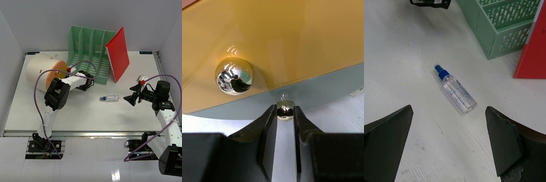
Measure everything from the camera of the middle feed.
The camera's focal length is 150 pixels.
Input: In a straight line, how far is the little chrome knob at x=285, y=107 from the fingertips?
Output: 0.7 cm
